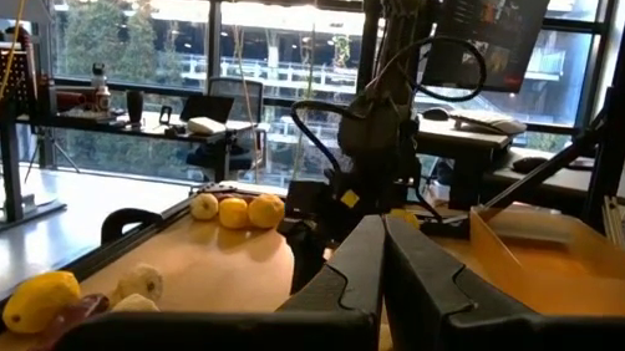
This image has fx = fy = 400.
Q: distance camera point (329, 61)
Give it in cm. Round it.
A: 336
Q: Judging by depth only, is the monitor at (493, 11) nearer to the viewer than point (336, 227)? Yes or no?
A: no
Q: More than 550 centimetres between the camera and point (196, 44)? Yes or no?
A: no
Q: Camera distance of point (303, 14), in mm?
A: 3321
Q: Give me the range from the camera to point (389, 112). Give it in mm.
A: 398
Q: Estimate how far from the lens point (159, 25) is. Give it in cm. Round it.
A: 345
